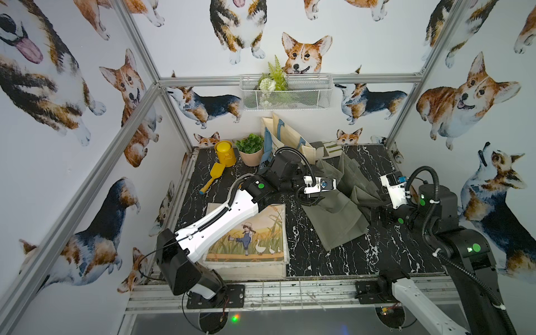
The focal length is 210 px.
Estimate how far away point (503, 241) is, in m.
0.640
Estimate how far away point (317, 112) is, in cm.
111.0
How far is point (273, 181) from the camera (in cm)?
54.6
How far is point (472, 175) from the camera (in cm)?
74.3
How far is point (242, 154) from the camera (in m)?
1.061
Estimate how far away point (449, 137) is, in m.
0.841
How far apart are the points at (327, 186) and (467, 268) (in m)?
0.314
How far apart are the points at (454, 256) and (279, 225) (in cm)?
59.0
